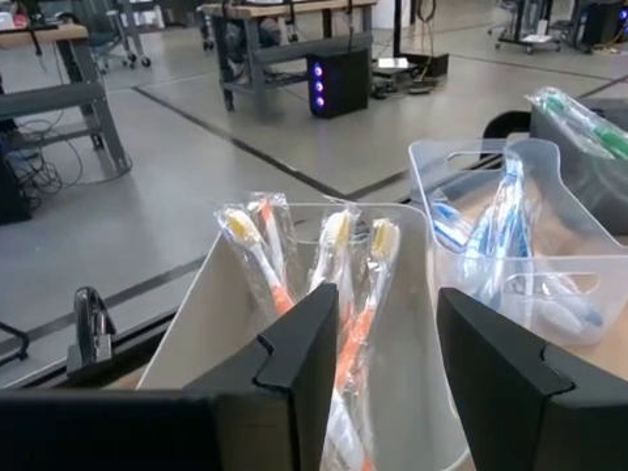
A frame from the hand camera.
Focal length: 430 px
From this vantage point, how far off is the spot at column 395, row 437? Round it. 9 in
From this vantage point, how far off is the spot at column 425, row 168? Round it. 16 in
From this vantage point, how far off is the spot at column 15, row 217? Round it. 94 in
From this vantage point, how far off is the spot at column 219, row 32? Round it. 148 in
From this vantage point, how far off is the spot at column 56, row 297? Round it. 70 in
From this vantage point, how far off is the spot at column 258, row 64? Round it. 137 in
